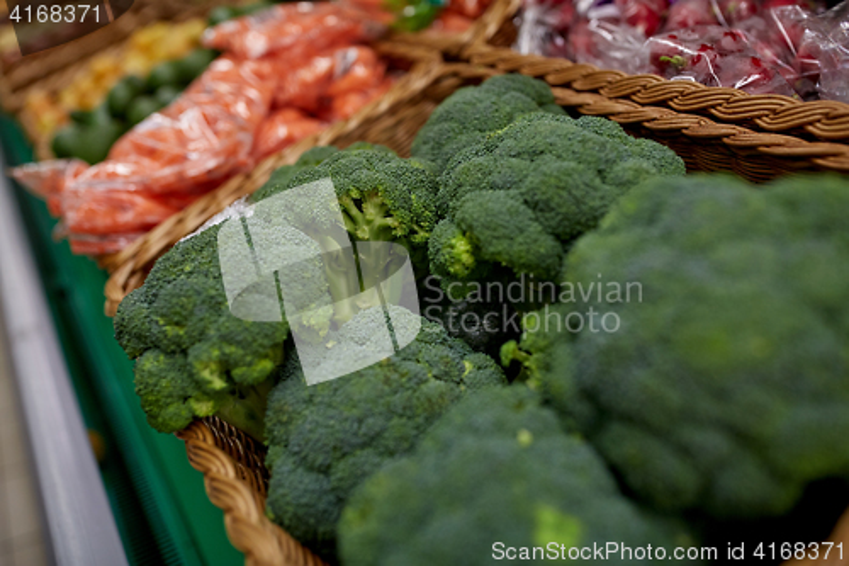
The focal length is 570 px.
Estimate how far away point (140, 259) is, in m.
0.44
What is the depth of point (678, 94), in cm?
37.5
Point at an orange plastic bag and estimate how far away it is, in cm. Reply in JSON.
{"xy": [328, 77], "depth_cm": 65.7}
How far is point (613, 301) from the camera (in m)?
0.27
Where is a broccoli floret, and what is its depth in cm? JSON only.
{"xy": [494, 492], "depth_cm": 24.4}
